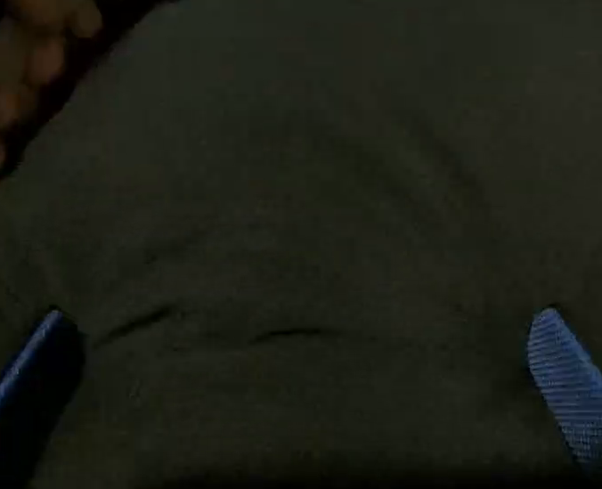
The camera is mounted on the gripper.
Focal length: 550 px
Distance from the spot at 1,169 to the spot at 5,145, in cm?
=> Approx. 0.6 centimeters
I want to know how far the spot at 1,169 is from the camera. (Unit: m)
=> Approx. 0.119 meters
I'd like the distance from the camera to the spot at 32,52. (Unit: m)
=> Approx. 0.114 meters
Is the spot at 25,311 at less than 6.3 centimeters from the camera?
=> Nope
